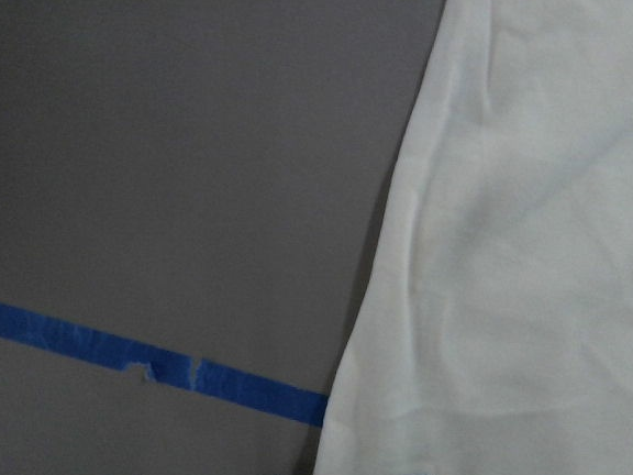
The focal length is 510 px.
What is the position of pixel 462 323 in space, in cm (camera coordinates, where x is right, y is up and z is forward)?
(4.4, -2.6, 15.4)

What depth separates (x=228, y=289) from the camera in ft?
0.503

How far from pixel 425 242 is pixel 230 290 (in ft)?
0.197

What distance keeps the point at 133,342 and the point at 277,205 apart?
6.0cm

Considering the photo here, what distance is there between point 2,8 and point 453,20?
0.131 meters

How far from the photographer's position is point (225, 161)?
151mm

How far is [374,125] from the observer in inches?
5.97

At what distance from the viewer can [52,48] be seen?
0.482 ft

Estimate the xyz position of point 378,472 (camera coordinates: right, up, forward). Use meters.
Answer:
(0.019, -0.071, 0.156)

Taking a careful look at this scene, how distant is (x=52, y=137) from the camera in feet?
0.488

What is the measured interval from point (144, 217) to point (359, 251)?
65 millimetres

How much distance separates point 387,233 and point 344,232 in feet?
0.042

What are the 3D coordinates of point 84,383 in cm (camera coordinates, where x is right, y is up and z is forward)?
(-7.0, -4.4, 15.3)

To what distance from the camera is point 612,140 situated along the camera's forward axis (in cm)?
15.3

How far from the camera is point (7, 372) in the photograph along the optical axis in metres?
0.152

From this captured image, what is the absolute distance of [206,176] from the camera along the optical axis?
15.1 centimetres

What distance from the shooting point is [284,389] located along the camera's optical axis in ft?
0.510

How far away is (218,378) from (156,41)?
0.334 feet
